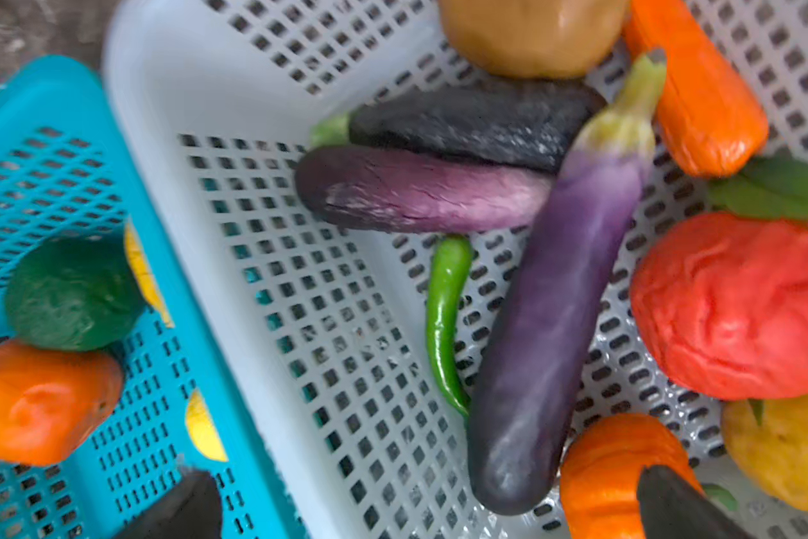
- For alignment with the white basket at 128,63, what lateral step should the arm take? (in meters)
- 0.123 meters to the left, roughly.
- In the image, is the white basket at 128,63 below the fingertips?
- No.
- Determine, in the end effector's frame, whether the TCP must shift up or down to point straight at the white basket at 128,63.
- The gripper should go up.
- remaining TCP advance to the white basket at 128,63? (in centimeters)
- It's 13.0 centimeters.
